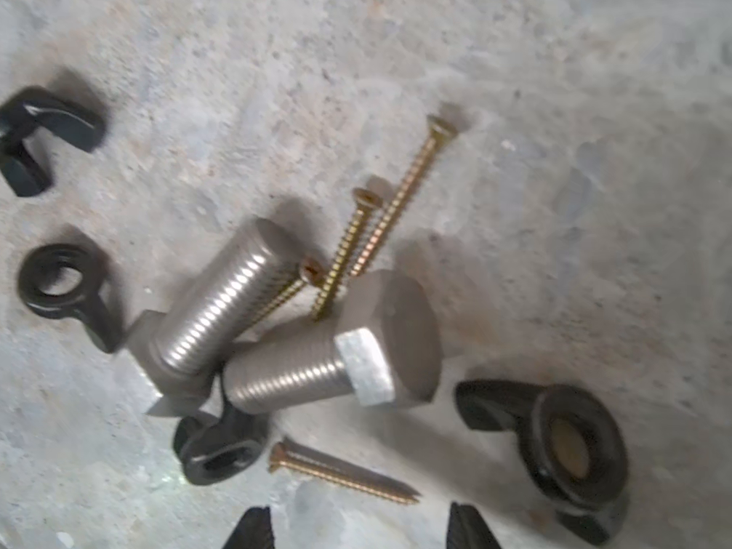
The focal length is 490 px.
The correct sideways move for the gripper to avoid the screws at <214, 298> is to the right.
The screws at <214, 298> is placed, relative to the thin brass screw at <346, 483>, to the left in this shot.
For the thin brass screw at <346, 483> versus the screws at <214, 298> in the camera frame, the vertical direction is down.
